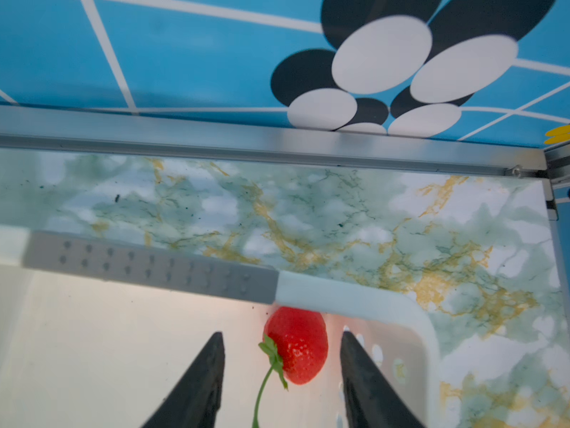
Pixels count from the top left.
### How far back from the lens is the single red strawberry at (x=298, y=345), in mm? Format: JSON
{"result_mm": 128}

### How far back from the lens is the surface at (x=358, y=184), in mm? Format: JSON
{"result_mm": 188}

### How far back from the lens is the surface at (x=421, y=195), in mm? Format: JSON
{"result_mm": 202}

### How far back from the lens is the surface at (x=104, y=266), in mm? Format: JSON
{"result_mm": 74}

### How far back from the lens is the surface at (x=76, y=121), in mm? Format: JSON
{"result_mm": 158}

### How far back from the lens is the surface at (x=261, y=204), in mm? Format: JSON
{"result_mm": 169}

